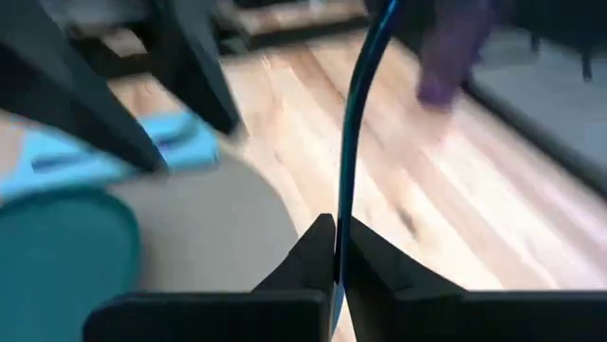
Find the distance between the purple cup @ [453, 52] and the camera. 395 millimetres.
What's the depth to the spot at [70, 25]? 122 millimetres.
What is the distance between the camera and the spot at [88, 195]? 324 millimetres.
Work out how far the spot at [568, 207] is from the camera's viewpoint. 345 millimetres.
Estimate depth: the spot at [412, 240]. 316 millimetres.
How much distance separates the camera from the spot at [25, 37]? 95 millimetres.
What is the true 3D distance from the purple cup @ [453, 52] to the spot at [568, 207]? 228 millimetres.
